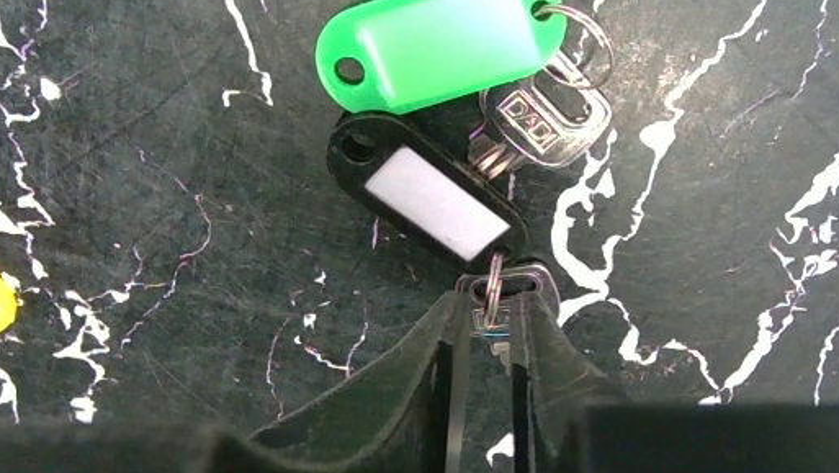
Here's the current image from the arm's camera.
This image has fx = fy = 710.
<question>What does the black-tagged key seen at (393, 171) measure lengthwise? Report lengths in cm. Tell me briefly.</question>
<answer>Measured along its longest side, the black-tagged key seen at (393, 171) is about 4.7cm.</answer>
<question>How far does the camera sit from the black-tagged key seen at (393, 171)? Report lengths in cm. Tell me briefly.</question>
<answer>The range from the camera to the black-tagged key seen at (393, 171) is 14.6cm.</answer>
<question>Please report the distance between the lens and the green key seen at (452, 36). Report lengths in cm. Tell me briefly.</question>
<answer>The green key seen at (452, 36) lies at roughly 13.1cm from the camera.</answer>
